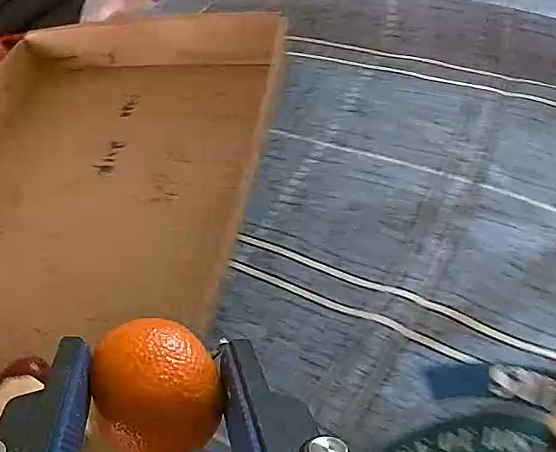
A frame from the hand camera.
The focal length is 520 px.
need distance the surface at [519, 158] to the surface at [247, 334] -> about 6.2 in
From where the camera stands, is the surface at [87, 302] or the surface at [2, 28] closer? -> the surface at [87, 302]
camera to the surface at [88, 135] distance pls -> about 12.1 in
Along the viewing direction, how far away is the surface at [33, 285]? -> about 9.5 in
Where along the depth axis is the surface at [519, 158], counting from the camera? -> about 9.5 in
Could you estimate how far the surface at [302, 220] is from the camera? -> about 9.7 in
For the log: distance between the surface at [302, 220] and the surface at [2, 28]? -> about 38.6 in
